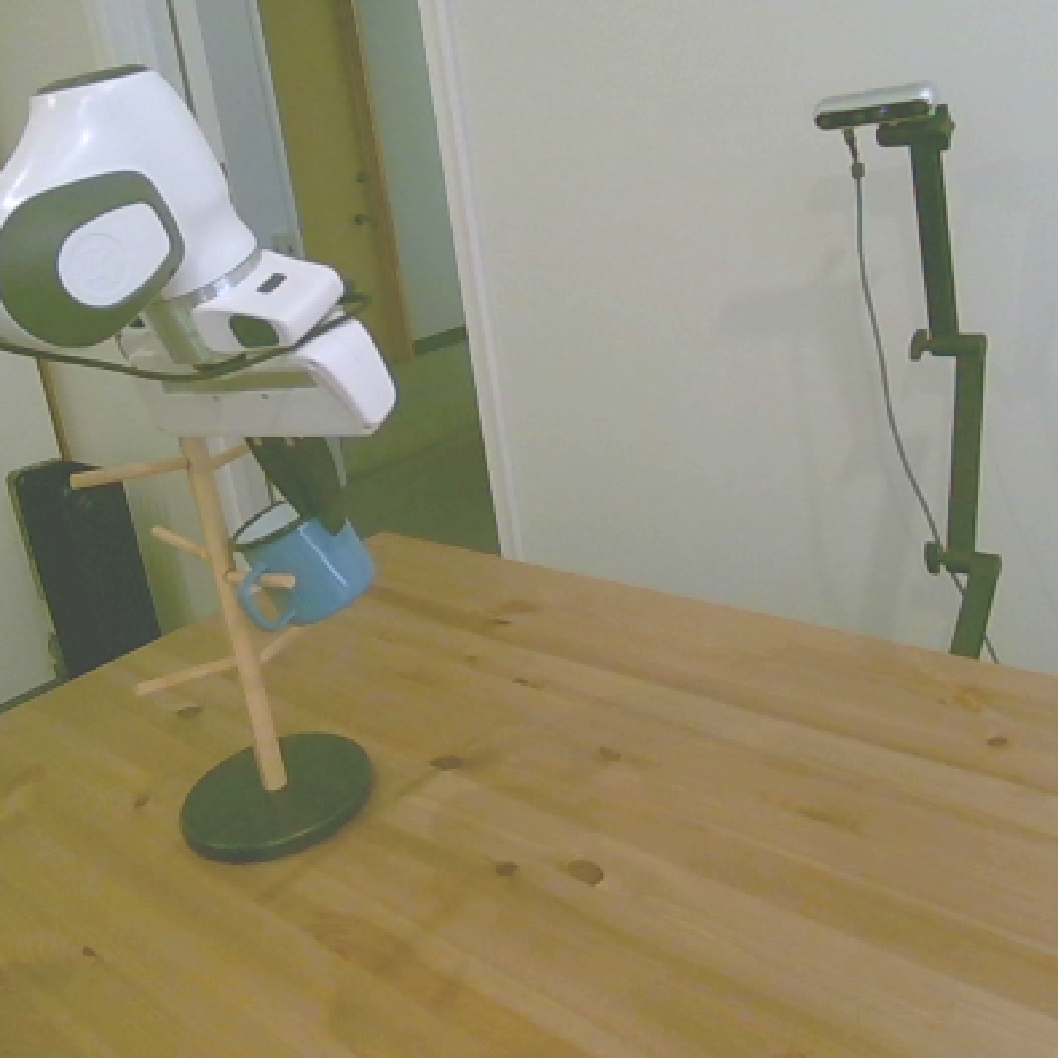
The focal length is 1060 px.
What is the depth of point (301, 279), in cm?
66.6
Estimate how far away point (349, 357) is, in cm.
66.6
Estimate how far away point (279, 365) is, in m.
0.69
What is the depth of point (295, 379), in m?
0.69
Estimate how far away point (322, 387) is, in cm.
67.8
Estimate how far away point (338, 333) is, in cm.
66.6
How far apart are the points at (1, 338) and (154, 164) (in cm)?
12.9
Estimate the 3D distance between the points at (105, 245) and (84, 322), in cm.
4.3
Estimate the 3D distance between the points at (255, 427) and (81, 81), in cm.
24.7
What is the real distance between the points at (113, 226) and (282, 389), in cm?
16.2
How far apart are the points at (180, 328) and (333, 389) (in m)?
0.10
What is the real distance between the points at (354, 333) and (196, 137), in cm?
14.9
